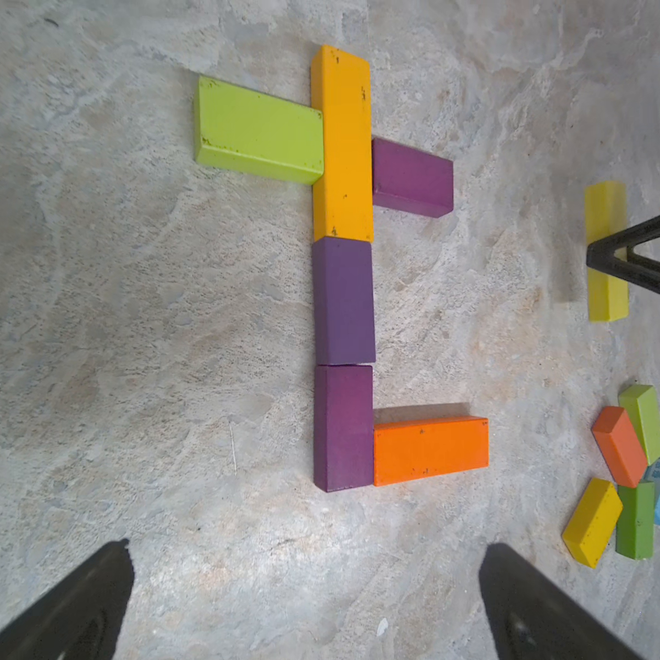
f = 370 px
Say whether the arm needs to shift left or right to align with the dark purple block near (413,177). Right.
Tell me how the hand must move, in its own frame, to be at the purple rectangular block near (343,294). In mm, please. Right by 18mm / up by 26mm / forward by 114mm.
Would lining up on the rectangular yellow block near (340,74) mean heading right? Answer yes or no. Yes.
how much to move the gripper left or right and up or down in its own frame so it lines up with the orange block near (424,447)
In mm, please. Right by 65mm / down by 53mm.
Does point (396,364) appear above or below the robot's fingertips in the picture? Above.
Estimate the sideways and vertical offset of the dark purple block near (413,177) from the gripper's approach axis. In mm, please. Right by 59mm / up by 74mm.
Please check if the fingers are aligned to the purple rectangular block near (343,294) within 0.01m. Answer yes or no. No.
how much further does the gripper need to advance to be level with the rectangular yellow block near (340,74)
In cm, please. About 16.2cm.
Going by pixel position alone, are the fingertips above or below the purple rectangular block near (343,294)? Below.
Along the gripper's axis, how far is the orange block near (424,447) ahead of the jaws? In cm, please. About 9.8cm.
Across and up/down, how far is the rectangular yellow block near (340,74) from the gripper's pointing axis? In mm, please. Right by 16mm / up by 119mm.
